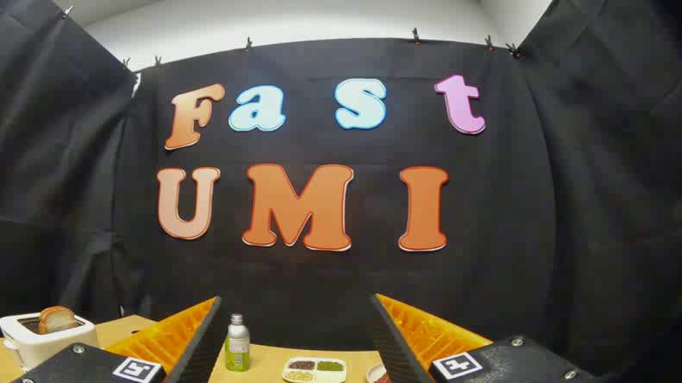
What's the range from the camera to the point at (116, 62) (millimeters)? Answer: 1041 millimeters.
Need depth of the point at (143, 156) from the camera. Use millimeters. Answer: 1066 millimeters.
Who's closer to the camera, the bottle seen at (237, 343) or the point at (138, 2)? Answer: The bottle seen at (237, 343).
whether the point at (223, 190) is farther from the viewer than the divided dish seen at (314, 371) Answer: Yes.
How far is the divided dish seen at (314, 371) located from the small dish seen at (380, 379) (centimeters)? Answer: 16.7 centimeters.
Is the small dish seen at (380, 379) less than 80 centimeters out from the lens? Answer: Yes.
